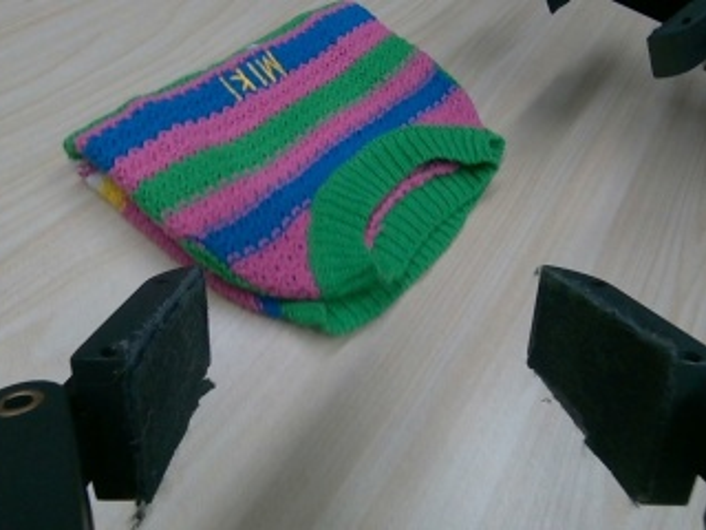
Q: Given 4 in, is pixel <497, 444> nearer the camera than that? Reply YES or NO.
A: NO
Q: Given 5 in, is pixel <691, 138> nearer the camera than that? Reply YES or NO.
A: NO
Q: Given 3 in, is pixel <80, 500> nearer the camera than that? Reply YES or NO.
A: YES
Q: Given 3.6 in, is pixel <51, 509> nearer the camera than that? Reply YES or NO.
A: YES
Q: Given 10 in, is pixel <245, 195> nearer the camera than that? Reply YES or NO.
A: YES
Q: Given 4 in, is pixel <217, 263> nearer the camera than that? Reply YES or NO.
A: NO
